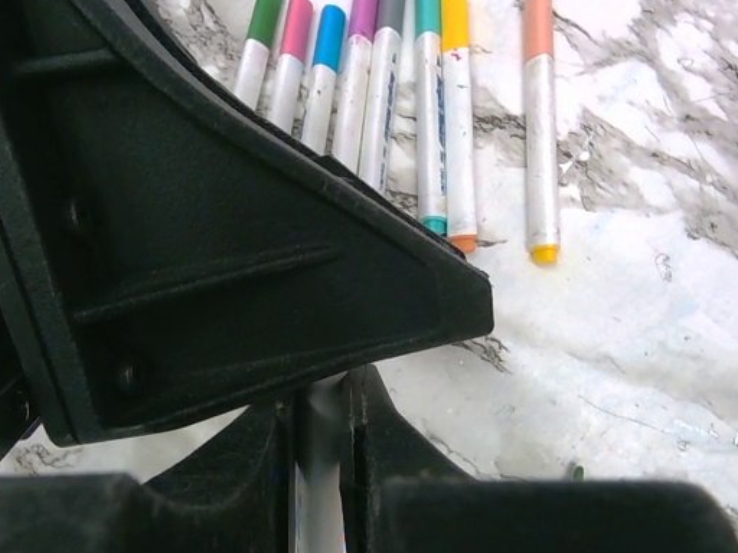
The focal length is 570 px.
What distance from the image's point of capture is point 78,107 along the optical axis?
0.092 m

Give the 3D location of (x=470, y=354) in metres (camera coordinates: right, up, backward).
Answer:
(0.045, -0.035, -0.255)

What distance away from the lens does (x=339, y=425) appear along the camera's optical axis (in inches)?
4.06

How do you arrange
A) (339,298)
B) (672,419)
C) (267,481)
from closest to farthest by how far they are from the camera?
1. (267,481)
2. (339,298)
3. (672,419)

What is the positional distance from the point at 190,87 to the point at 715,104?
0.252 m

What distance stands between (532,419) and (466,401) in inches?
1.17

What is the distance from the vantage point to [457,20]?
262 mm

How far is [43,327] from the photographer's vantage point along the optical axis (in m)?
0.088

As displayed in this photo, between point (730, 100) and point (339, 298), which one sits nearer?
point (339, 298)

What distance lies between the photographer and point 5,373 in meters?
0.090

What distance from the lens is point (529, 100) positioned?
263mm

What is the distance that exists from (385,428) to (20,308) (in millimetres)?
62

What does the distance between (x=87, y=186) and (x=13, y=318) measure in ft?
0.082

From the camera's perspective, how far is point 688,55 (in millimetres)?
262

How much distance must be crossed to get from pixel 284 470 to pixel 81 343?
4.1cm

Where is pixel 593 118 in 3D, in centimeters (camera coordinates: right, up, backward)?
(10.1, 7.1, -26.2)

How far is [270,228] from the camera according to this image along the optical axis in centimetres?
10.5

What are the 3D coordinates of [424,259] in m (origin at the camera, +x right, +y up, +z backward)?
(0.011, 0.003, -0.112)

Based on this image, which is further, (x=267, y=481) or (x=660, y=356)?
(x=660, y=356)

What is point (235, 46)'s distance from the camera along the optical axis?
28.4cm

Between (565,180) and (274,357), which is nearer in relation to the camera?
(274,357)

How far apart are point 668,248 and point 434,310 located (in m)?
0.182

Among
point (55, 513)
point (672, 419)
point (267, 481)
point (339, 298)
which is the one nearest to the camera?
point (55, 513)
